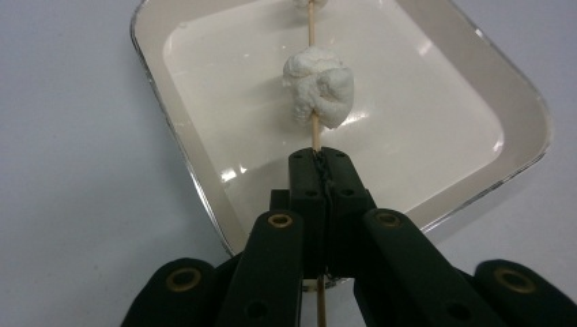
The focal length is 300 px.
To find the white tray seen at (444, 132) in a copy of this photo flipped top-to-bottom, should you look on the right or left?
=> Right
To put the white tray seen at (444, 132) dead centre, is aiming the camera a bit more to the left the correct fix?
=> No
